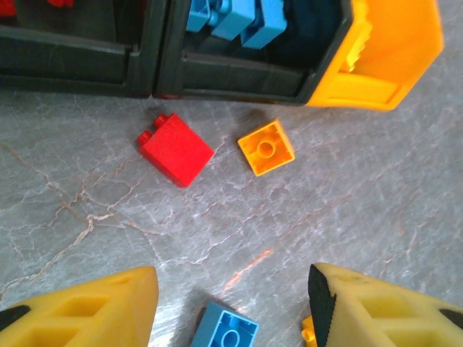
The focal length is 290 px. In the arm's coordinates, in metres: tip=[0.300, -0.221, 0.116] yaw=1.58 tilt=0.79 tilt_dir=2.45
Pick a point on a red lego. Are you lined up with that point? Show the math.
Red lego: at (179, 153)
Going straight down, the gripper lands at: (145, 246)
Offset right in the picture ≈ 0.016 m
Offset up in the picture ≈ 0.059 m
Picture right, in the arm's axes = (cos(yaw), sin(yaw)) = (cos(1.58), sin(1.58)) = (-0.009, 1.000)
Picture up, in the arm's axes = (-sin(yaw), cos(yaw)) = (-1.000, -0.009)
Move = offset right × picture right + offset up × picture up = 0.016 × (-0.009, 1.000) + 0.059 × (-1.000, -0.009) = (-0.059, 0.015) m
New position = tip + move = (0.300, -0.221) + (-0.059, 0.015) = (0.241, -0.206) m
Length of the move = √((-0.059)² + 0.015²) = 0.061 m
Lined up (within 0.02 m)? 0.061 ≥ 0.02, so no
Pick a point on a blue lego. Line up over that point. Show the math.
Blue lego: at (270, 23)
Going straight down, the gripper lands at: (145, 246)
Offset right in the picture ≈ 0.074 m
Offset up in the picture ≈ 0.156 m
Picture right, in the arm's axes = (cos(yaw), sin(yaw)) = (cos(1.58), sin(1.58)) = (-0.009, 1.000)
Picture up, in the arm's axes = (-sin(yaw), cos(yaw)) = (-1.000, -0.009)
Move = offset right × picture right + offset up × picture up = 0.074 × (-0.009, 1.000) + 0.156 × (-1.000, -0.009) = (-0.157, 0.073) m
New position = tip + move = (0.300, -0.221) + (-0.157, 0.073) = (0.143, -0.148) m
Length of the move = √((-0.157)² + 0.073²) = 0.173 m
Lined up already (within 0.02 m)? 0.173 ≥ 0.02, so no
